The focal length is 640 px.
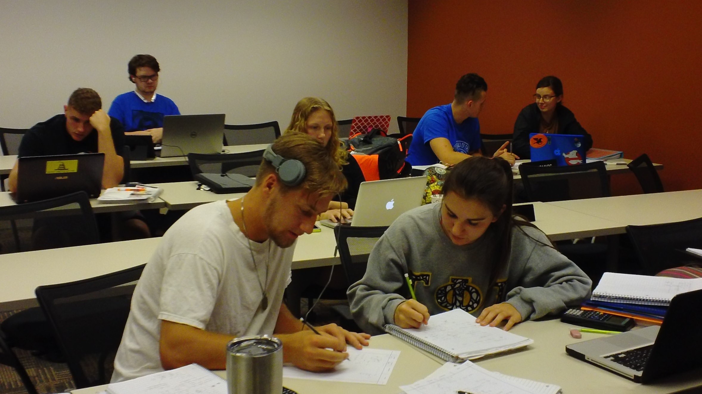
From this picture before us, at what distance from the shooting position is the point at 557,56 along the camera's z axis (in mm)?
5750

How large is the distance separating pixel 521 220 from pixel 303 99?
1.82 m

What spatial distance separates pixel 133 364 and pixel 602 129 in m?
4.87

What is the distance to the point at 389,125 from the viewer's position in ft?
26.1

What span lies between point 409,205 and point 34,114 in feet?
16.3

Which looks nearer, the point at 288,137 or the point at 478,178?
the point at 288,137

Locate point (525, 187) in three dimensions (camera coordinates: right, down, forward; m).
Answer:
(0.96, -0.05, 3.48)

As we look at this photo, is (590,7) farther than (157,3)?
No

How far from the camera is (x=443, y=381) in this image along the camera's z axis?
1349 mm

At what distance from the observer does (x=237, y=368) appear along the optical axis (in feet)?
3.33

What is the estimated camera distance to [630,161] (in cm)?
481

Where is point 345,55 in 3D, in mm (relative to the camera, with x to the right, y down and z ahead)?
(-62, -1672, 7520)

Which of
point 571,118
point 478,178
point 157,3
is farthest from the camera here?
point 157,3

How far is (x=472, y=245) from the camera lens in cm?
192

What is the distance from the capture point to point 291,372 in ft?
4.53

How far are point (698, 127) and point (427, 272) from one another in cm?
370

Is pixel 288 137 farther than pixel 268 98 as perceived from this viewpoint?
No

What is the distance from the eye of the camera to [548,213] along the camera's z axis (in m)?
3.15

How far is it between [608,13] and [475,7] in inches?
66.4

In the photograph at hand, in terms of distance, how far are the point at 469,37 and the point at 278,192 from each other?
5791mm

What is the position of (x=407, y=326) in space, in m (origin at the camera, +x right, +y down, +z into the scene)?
(0.15, 0.33, 1.64)

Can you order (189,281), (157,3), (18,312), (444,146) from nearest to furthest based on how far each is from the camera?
(189,281) → (18,312) → (444,146) → (157,3)

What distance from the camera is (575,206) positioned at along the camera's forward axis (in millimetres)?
3318
